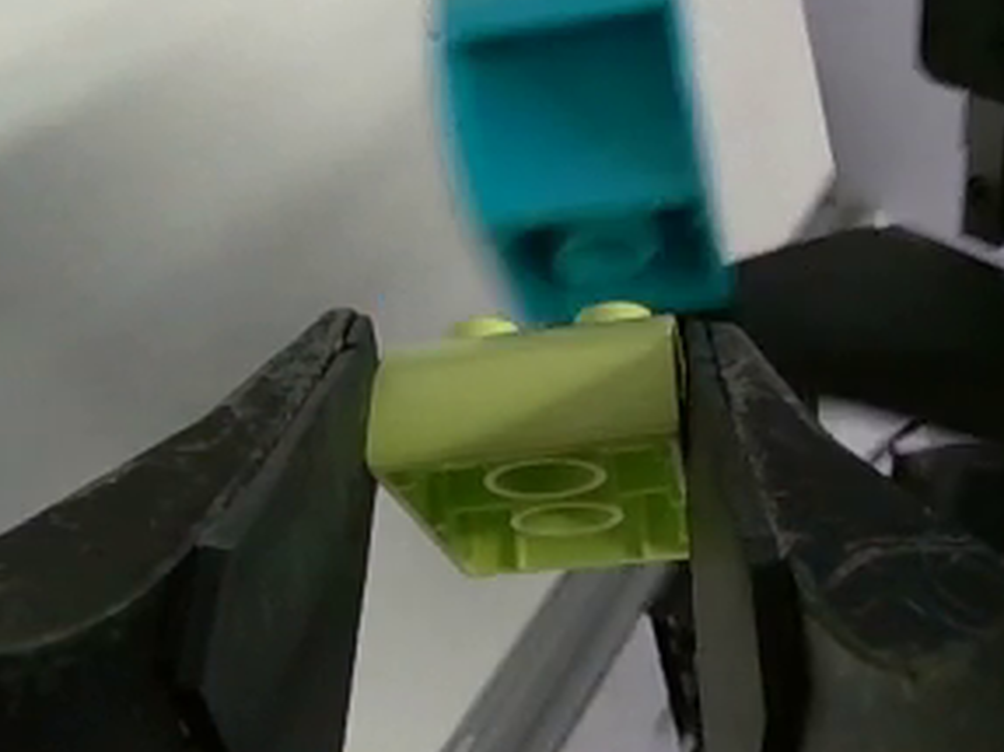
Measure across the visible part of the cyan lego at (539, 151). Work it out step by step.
Physical span ≈ 3.1 cm
Endpoints: (453, 167), (694, 123)
Apparent span = sqrt((694 - 453)^2 + (167 - 123)^2) = 245 px
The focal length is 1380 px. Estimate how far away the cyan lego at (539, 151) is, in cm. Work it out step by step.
Distance = focal length * physical span / apparent span = 1380 * 3.1 / 245 = 17.5 cm
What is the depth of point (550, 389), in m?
0.143
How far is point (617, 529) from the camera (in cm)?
16.4
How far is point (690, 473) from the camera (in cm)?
13.2
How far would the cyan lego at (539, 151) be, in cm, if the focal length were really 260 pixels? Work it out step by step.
Distance = focal length * physical span / apparent span = 260 * 3.1 / 245 = 3.3 cm
